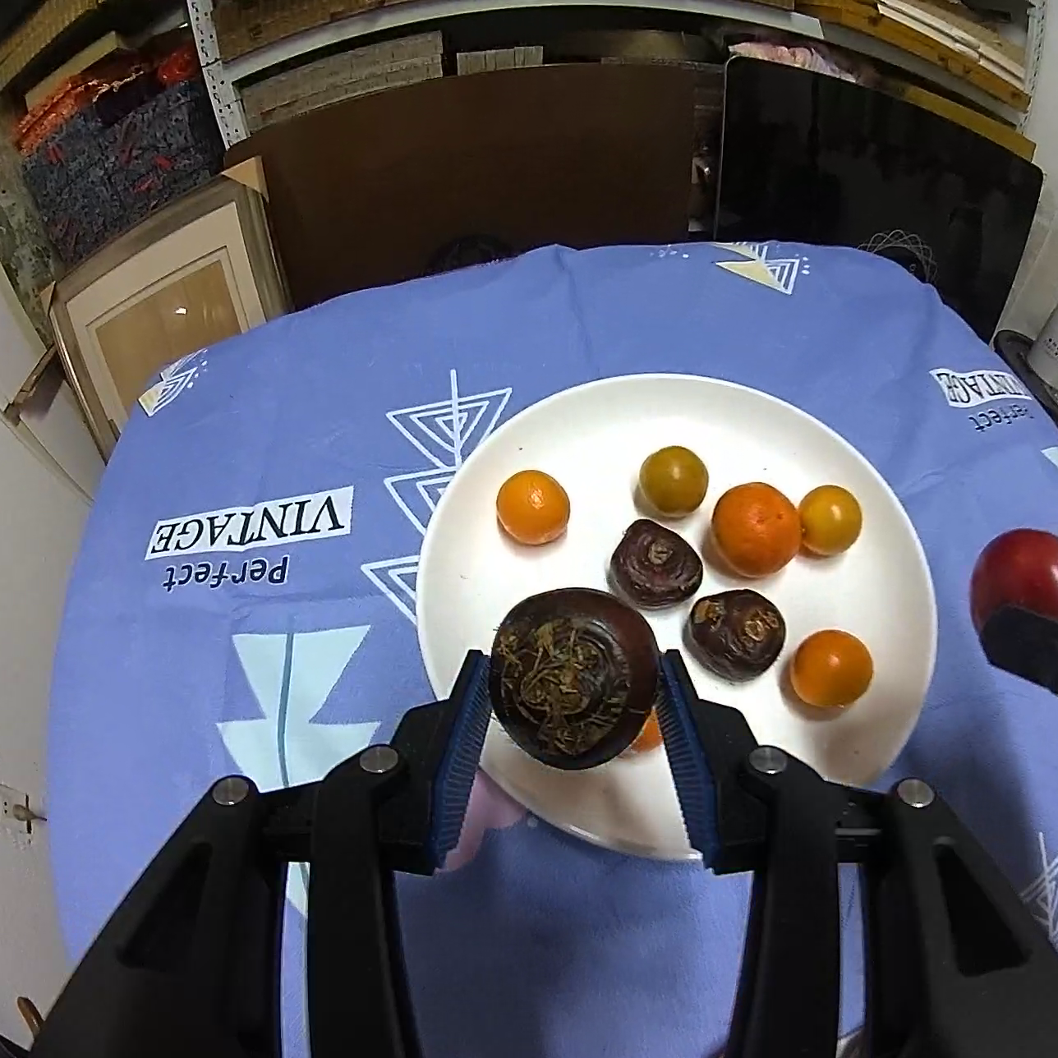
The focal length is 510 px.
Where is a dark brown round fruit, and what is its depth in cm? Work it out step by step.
Location: (653, 565)
Edge pixels: (618, 545), (694, 593)
Size in pixels = sqrt((694 - 618)^2 + (593 - 545)^2) = 90 px
True size: about 4.2 cm
Distance from the camera = focal length * true size / size in pixels = 510 * 4.2 / 90 = 23.8 cm
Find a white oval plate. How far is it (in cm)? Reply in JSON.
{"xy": [589, 435], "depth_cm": 28.5}
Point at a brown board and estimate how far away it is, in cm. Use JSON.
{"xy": [580, 154], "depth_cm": 73.7}
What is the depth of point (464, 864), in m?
0.18
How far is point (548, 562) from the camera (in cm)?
25.6
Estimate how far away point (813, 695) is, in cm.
19.5
